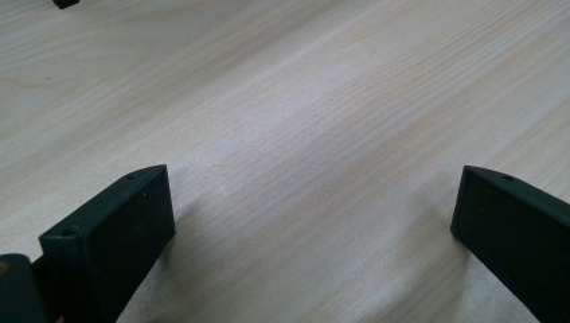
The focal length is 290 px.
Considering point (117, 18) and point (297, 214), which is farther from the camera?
point (117, 18)

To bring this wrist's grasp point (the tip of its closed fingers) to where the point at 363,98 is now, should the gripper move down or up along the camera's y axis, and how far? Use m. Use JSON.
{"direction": "up", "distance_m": 0.034}

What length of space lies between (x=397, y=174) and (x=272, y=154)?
0.047 metres

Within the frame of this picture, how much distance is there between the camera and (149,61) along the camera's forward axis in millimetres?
129

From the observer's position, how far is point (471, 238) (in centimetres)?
8.1

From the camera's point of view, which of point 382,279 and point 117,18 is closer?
point 382,279

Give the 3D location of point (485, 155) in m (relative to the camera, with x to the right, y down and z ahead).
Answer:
(0.077, -0.002, 0.111)

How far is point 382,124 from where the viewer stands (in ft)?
0.382

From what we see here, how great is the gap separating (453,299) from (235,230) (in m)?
0.072

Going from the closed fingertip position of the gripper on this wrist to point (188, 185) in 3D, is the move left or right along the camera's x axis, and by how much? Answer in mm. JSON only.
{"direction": "left", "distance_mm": 44}

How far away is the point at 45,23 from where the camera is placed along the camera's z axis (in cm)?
13.8

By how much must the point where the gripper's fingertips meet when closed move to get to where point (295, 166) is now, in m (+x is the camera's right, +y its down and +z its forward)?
(-0.006, -0.006, -0.005)

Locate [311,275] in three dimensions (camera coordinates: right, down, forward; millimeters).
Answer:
(8, 36, 93)

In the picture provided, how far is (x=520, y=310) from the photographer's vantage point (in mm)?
81

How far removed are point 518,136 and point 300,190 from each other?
0.292 ft

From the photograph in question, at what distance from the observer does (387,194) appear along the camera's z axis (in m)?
0.104

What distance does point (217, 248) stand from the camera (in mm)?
96

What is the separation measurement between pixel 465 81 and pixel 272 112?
8.6 centimetres

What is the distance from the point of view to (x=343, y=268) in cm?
9.4

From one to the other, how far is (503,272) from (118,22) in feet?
0.580

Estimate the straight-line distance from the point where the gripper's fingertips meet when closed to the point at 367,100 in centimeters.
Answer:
4.2

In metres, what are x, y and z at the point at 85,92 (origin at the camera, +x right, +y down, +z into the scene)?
(-0.084, -0.029, 0.122)

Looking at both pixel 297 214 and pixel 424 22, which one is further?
pixel 424 22

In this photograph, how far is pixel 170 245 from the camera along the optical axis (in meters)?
0.097

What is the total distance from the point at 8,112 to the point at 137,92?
0.051 metres
